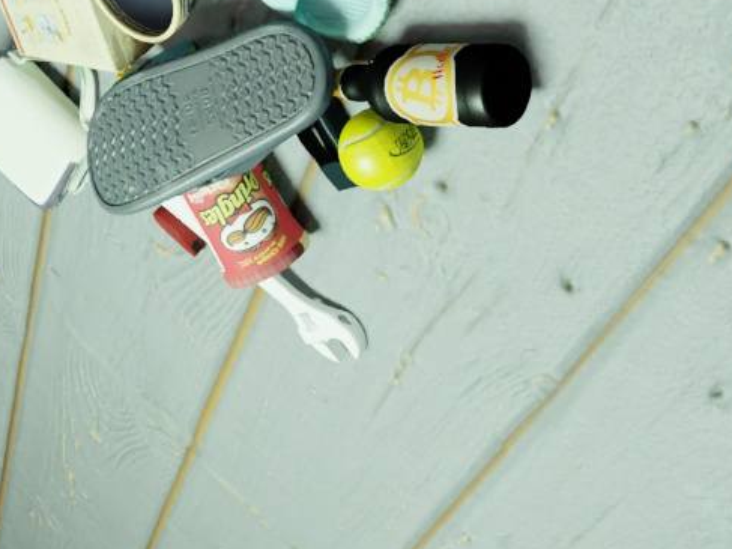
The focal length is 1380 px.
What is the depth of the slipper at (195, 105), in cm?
113.1
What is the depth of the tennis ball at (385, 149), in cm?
107.4
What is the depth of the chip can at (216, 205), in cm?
123.4
